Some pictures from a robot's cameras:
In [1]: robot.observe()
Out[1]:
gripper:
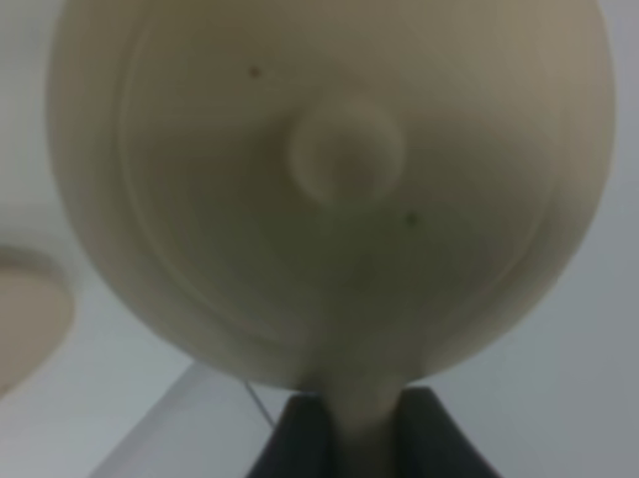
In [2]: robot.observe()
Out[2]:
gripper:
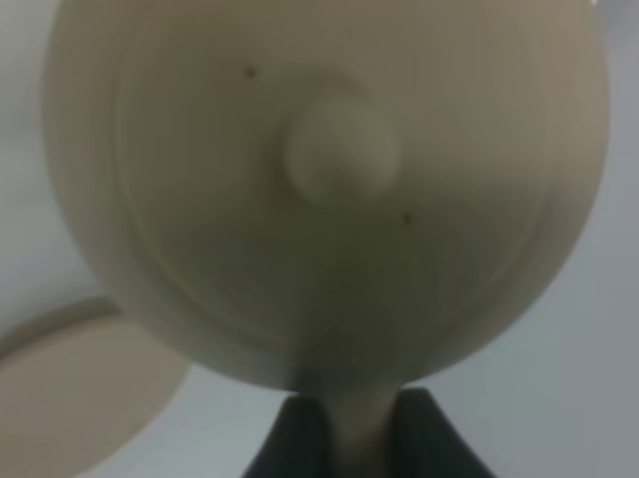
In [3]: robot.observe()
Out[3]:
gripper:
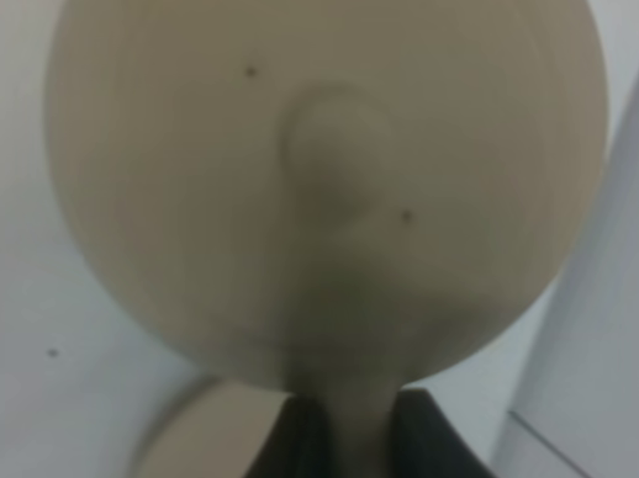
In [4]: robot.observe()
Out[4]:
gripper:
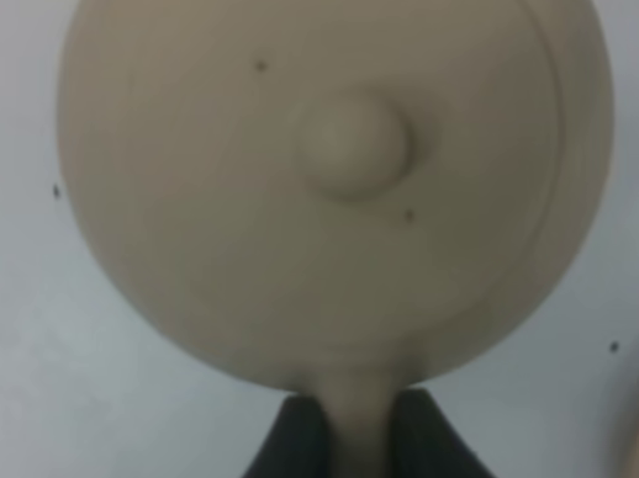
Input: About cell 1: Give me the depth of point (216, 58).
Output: That's 12.3cm.
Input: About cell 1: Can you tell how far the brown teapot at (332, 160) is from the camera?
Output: Close to 12.7cm.
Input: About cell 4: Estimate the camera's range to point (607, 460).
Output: I'd say 28.4cm.
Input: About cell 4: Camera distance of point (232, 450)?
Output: Roughly 27.7cm.
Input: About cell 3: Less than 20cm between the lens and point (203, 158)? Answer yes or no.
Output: yes
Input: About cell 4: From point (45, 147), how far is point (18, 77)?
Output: Best guess: 2.7cm.
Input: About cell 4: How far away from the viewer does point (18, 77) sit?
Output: Approximately 27.4cm.
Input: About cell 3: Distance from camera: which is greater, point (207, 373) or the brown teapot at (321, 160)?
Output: Point (207, 373), by depth.
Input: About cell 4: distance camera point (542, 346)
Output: That's 28.5cm.
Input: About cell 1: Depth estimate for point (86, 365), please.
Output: Its depth is about 38.1cm.
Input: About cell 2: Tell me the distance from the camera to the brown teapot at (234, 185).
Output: Looks like 12.4cm.
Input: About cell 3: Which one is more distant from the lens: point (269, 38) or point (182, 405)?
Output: Point (182, 405) sits farther back.
